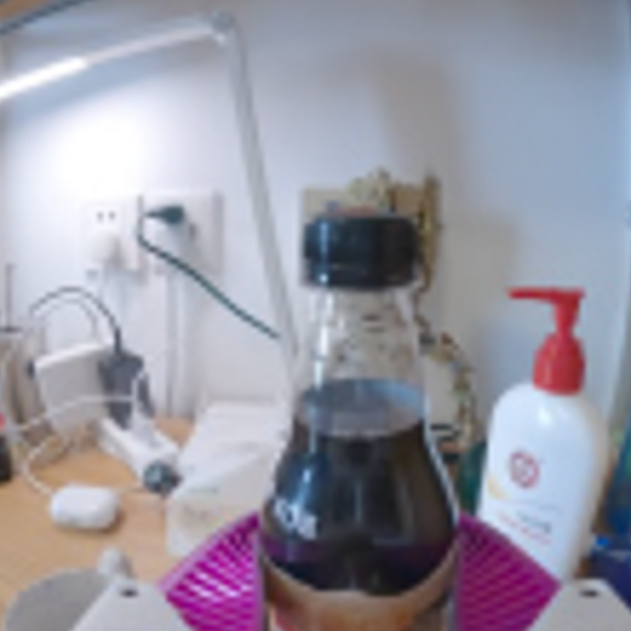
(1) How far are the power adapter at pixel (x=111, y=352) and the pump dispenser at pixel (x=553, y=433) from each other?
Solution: 40.4cm.
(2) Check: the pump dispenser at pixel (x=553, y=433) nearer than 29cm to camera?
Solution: Yep.
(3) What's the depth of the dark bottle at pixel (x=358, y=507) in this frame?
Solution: 11.2cm.
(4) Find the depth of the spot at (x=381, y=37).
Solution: 42.9cm.
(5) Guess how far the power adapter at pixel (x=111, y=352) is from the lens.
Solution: 47.0cm.
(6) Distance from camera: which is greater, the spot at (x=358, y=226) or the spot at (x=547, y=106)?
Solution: The spot at (x=547, y=106).
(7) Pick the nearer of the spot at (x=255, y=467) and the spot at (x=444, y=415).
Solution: The spot at (x=255, y=467).
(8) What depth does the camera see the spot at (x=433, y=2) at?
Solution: 40.8cm.
